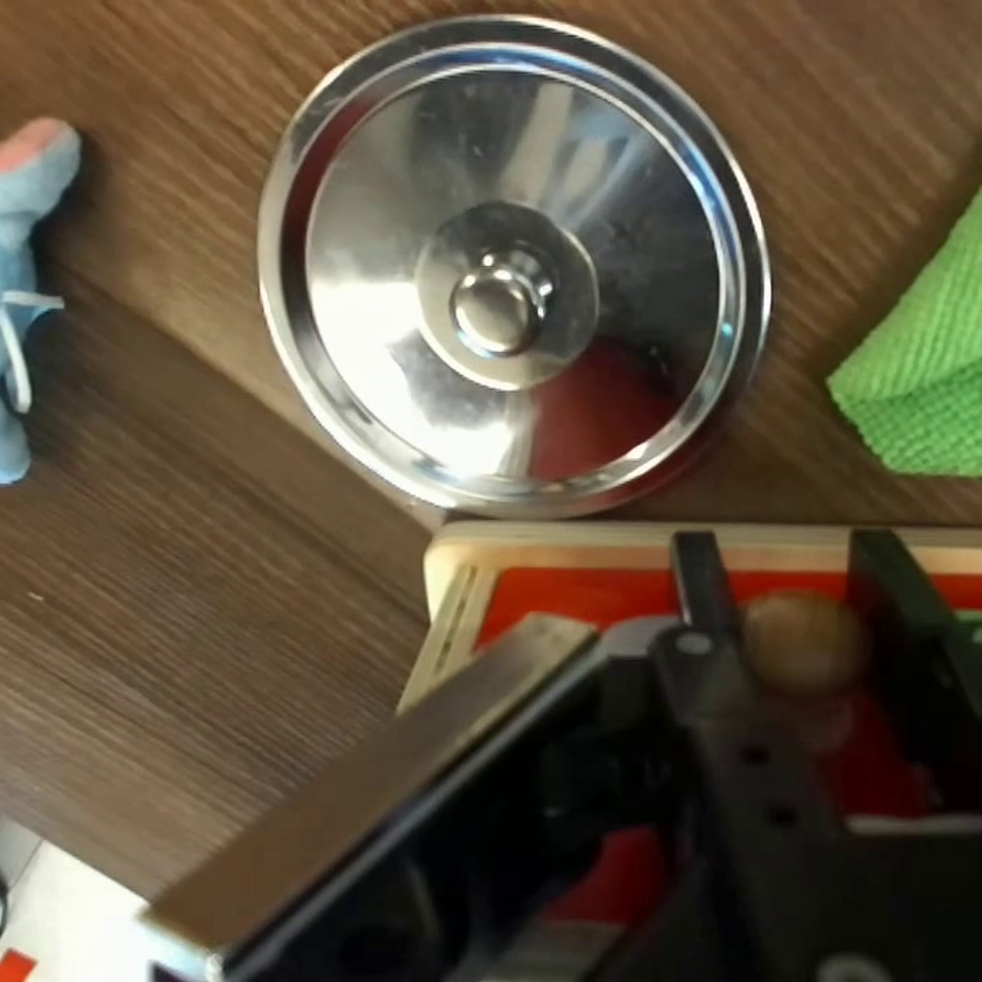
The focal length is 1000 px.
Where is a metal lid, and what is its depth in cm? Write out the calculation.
Position in the image: (516, 250)
Endpoints: (261, 266), (767, 266)
Size in pixels = 767 - 261 = 506 px
Actual size ≈ 9.9 cm
Distance = focal length * actual size / size in pixels = 1000 * 9.9 / 506 = 19.6 cm
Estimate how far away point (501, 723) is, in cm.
10.9
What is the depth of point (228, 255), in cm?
20.0
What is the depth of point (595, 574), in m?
0.208
